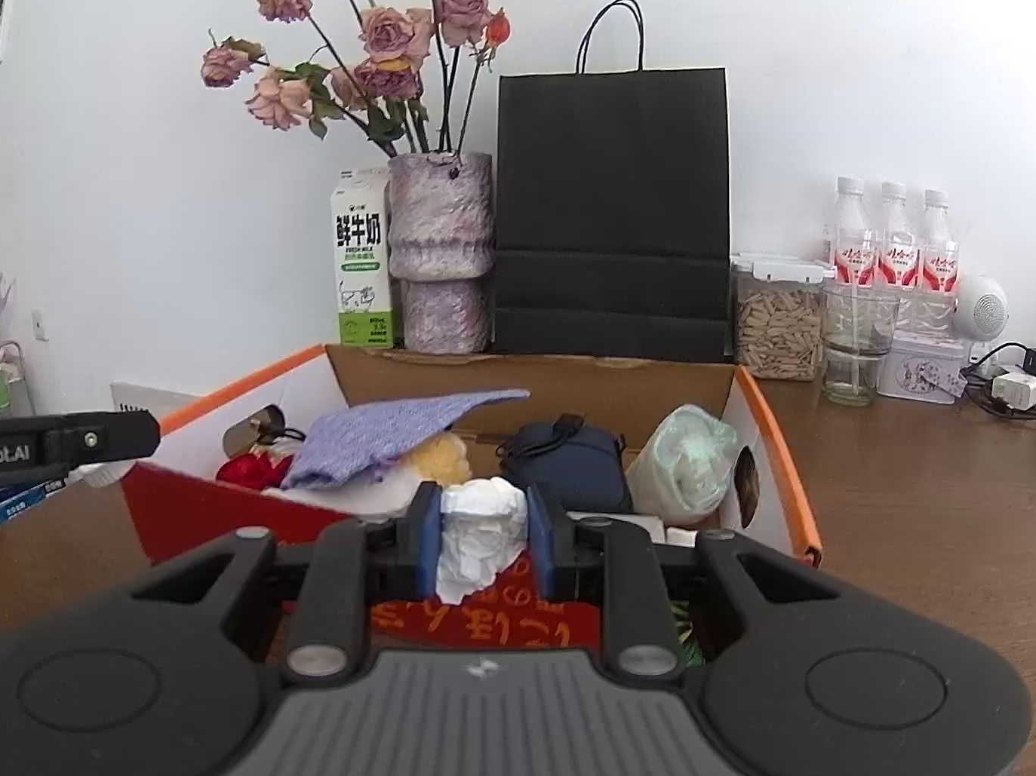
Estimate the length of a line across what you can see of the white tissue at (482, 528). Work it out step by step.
Physical size ≈ 2.8 cm
Edge pixels: (479, 590), (486, 479)
Size in the image = √((486 − 479)² + (590 − 479)²) = 111 px
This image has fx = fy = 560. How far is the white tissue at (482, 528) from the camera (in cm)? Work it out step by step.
Depth = focal length × physical size ÷ size in the image = 560 × 2.8 ÷ 111 = 14.1 cm
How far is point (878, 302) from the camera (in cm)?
45.0
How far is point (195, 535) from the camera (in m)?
0.239
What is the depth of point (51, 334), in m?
1.181
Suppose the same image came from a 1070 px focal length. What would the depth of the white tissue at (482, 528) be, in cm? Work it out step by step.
Depth = focal length × physical size ÷ size in the image = 1070 × 2.8 ÷ 111 = 27.0 cm
